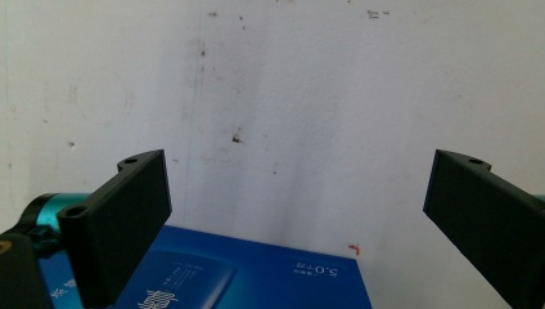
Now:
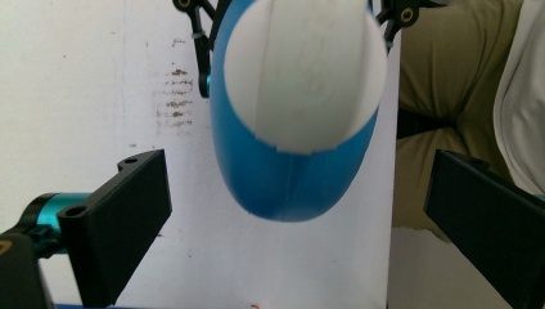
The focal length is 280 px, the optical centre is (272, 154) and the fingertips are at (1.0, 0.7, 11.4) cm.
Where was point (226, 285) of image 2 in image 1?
[320, 215]
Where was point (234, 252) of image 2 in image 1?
[335, 173]
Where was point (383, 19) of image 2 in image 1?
out of view
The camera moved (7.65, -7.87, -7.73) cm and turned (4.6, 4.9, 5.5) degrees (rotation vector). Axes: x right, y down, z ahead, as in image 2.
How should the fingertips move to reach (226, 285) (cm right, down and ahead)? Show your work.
Match in image 1: (320, 215)
Lens distortion: small
With the camera's turn undone = (320, 215) rotated by (-4.6, -4.9, -5.5) degrees = (303, 234)
Parallax in x = 303 − 226 = 77 px
Pixels from centre = 303 − 272 = 31 px
Depth = (focal length × move right − pixels from centre × move ahead) / parallax = (280 × 7.65 − 31 × (-7.73)) / 77 = (2142 − (-239.63)) / 77 = 2381.63 / 77 = 30.9 cm
Right of the camera = (x − centre x) × depth / focal length = (226 − 272) × 30.9 / 280 = -5.1 cm
Down from the camera = (y − centre y) × depth / focal length = (285 − 154) × 30.9 / 280 = 14.5 cm
Offset = (right, down, depth) − fingertips = (-5.1, 14.5, 30.9) − (1.0, 0.7, 11.4) = (-6.1, 13.8, 19.5) cm
Between the fingers? no
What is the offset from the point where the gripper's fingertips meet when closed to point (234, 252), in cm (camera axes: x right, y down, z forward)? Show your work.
Match in image 1: (335, 173)
Lens distortion: small
With the camera's turn undone = (335, 173) rotated by (-4.6, -4.9, -5.5) degrees = (313, 190)
Parallax in x = 313 − 234 = 79 px
Pixels from centre = 313 − 272 = 41 px
Depth = (focal length × move right − pixels from centre × move ahead) / parallax = (280 × 7.65 − 41 × (-7.73)) / 79 = (2142 − (-316.93)) / 79 = 2458.93 / 79 = 31.1 cm
Right of the camera = (x − centre x) × depth / focal length = (234 − 272) × 31.1 / 280 = -4.2 cm
Down from the camera = (y − centre y) × depth / focal length = (252 − 154) × 31.1 / 280 = 10.9 cm
Offset = (right, down, depth) − fingertips = (-4.2, 10.9, 31.1) − (1.0, 0.7, 11.4) = (-5.2, 10.2, 19.7) cm
Between the fingers? no
